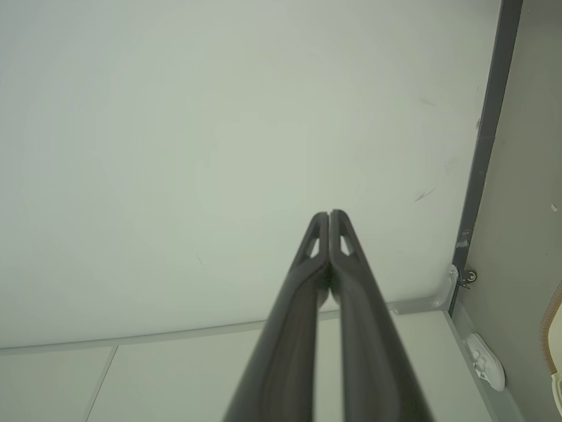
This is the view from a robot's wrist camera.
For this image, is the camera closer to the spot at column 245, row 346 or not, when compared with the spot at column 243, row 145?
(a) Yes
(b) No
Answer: b
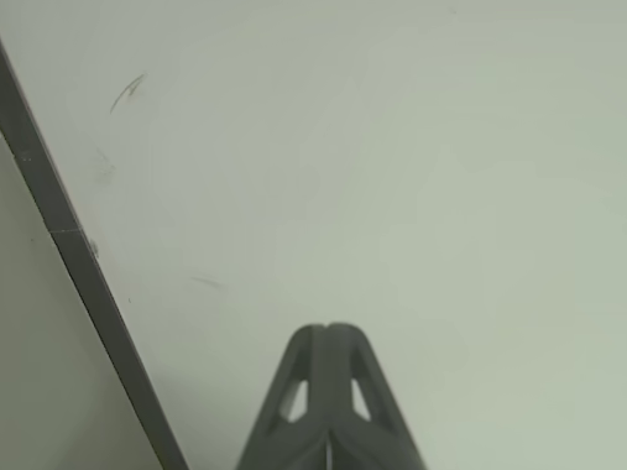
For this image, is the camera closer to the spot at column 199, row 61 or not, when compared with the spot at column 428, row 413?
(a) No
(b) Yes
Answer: b
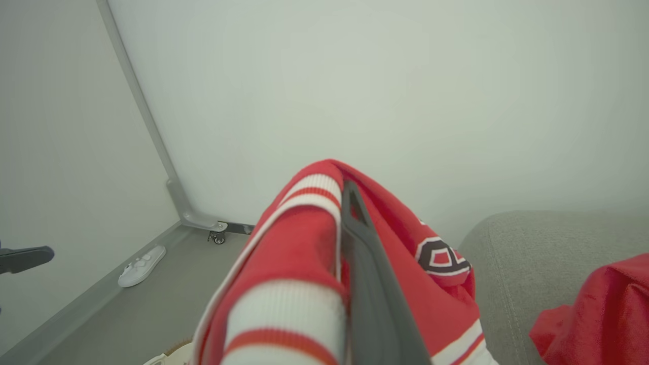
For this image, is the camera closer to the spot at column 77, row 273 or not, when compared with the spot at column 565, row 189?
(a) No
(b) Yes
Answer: a
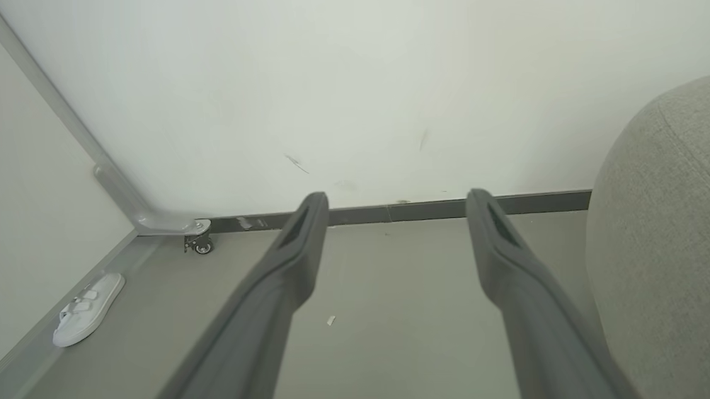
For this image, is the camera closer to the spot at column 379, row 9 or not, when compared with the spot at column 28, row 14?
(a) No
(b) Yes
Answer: b
